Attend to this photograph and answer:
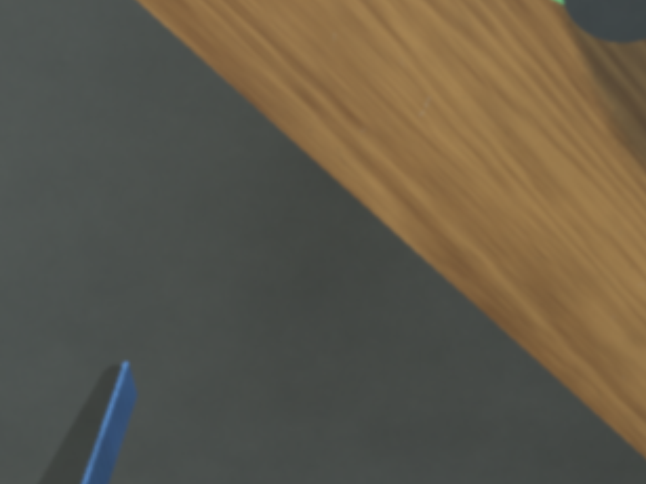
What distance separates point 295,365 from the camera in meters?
0.398

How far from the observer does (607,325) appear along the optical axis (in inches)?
14.79

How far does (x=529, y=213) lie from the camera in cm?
33.9

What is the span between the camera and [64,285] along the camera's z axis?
37.3 cm

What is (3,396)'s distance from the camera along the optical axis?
41.6 centimetres

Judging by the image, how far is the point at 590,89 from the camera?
303 mm

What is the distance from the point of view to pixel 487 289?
36.5cm

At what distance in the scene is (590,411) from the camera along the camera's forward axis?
16.20 inches
